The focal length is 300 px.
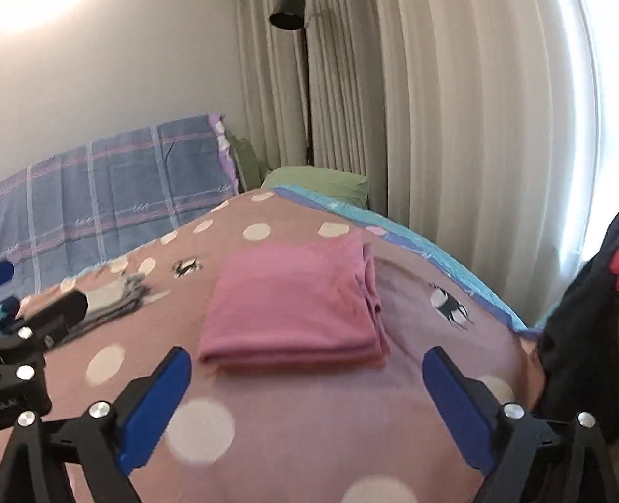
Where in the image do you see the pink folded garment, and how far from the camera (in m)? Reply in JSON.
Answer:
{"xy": [296, 302], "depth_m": 0.366}

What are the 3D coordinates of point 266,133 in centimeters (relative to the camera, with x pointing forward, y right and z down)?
(144.0, -22.0, -60.8)

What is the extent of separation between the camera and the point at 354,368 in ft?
0.995

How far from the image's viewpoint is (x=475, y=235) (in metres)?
0.831

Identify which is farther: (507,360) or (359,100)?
(359,100)

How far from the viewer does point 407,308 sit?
0.405 metres

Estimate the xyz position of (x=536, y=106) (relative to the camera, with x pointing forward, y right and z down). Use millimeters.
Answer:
(521, 576, -377)

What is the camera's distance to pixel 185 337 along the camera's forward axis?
0.349 meters

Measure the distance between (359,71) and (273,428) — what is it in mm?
1018

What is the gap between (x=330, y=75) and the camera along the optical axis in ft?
3.159

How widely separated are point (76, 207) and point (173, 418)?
1.073 meters

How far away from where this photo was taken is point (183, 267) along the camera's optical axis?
63.0 centimetres

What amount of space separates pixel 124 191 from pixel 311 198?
767 millimetres

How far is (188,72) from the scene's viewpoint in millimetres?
1224

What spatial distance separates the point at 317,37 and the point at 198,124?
65.8 centimetres

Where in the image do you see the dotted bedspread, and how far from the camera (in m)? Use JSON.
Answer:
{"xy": [276, 466], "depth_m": 0.207}

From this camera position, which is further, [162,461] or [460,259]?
[460,259]

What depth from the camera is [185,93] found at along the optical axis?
49.22 inches

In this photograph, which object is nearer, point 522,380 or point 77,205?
point 522,380
